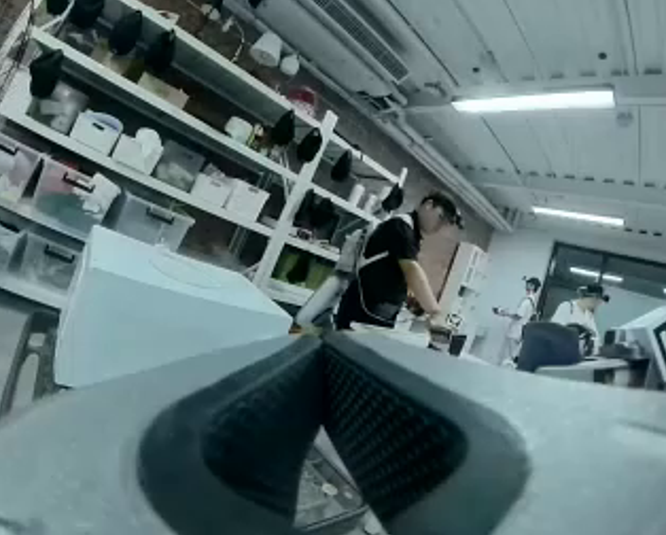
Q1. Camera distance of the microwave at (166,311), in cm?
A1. That's 56.7 cm.

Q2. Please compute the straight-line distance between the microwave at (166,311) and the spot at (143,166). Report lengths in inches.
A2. Just about 51.5 in.

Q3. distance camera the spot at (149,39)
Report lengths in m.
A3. Around 1.429 m.

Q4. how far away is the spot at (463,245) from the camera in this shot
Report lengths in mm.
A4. Estimated at 4967 mm.

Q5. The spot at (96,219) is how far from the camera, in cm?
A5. 143.8 cm or so.

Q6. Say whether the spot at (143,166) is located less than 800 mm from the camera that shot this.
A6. nope

